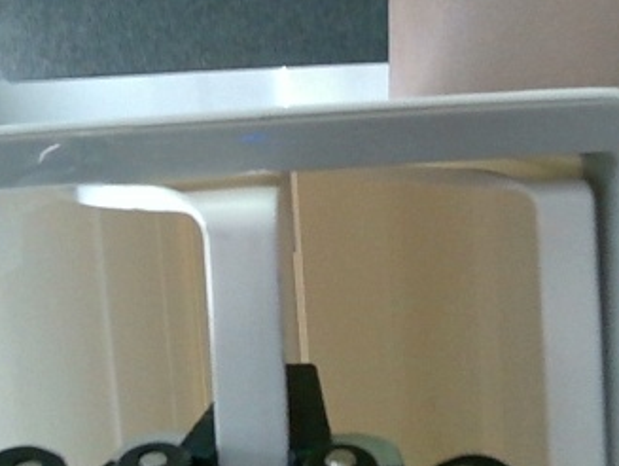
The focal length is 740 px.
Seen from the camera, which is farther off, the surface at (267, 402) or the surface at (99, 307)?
surface at (99, 307)
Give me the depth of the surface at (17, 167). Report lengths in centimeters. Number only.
13.7
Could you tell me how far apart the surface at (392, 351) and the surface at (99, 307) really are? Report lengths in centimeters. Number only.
8.2
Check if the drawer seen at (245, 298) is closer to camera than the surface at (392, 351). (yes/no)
yes
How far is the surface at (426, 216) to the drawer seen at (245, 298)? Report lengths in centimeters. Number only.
7.4
